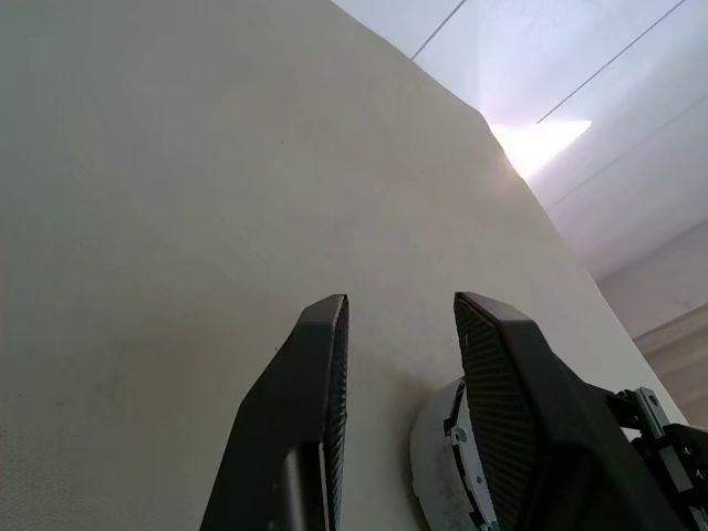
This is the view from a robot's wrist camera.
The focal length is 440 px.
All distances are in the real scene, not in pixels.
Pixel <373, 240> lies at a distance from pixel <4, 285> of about 7.5in.
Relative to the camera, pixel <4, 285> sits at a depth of 4.7in.
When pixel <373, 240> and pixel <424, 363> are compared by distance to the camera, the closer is pixel <424, 363>.
